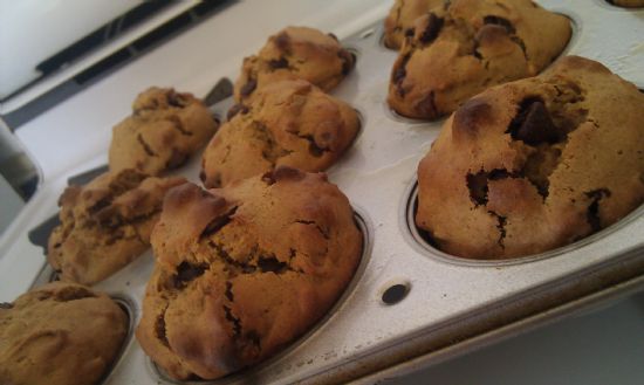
Prompt: How far from the camera would you say the chocolate chip at (534,124) is in inches?
Response: 7.7 inches.

Prompt: What's the real length of the muffin tin hole at (296,343), longest dimension in inches?
Response: 2.7 inches.

Prompt: gripper aperture needed for the chocolate chip muffin at (244,270) in inches?
Response: 2.6 inches.

Prompt: Could you tell me the width of the chocolate chip at (534,124) in inches?
Response: 0.4 inches.

